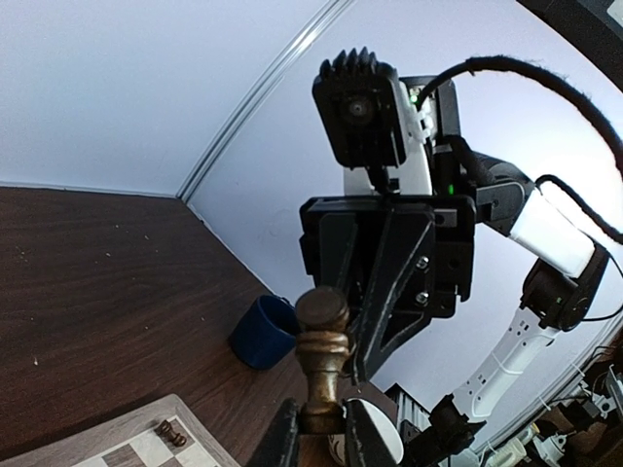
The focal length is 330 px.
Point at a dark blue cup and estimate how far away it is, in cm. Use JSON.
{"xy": [263, 338], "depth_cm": 43.0}
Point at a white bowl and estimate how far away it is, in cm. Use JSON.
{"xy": [336, 448], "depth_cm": 37.3}
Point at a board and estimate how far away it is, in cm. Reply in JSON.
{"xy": [127, 442], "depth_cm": 20.6}
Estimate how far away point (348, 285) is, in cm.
14.4
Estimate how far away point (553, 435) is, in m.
0.945
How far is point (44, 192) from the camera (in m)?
0.385
